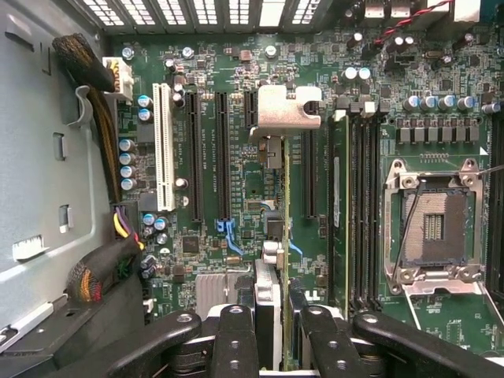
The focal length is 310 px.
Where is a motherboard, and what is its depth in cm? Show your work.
Location: (363, 204)
Edge pixels: (123, 195), (490, 191)
Size in pixels = √((490 - 123)² + (195 - 191)²) = 367 px
True size ≈ 27.3 cm
Depth = focal length · true size / size in pixels = 310 · 27.3 / 367 = 23.1 cm
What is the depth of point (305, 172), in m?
0.22
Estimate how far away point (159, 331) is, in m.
0.09
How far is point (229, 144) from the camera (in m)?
0.22
